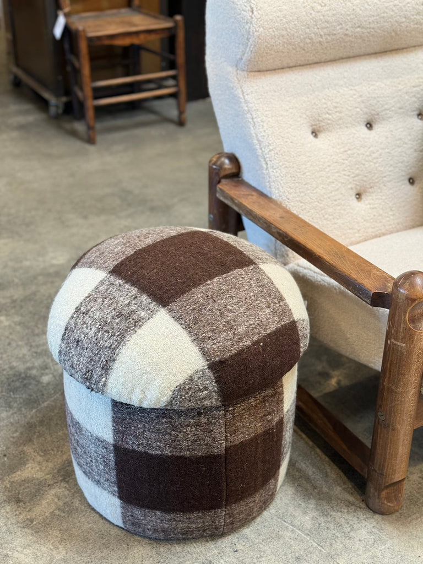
> How far does the camera sit from the wooden chair leg located at (87, 84)? Reply in plain English.
The depth of the wooden chair leg located at (87, 84) is 11.5 feet.
> What's the distance from my viewpoint to the wooden armrest? Reply in plain English.
The picture puts the wooden armrest at a depth of 5.8 feet.
> Which one's nearer, pixel (235, 195) or the brown and white checkered pouf? Reply in plain English.
Between the brown and white checkered pouf and pixel (235, 195), the nearer to the camera turns out to be the brown and white checkered pouf.
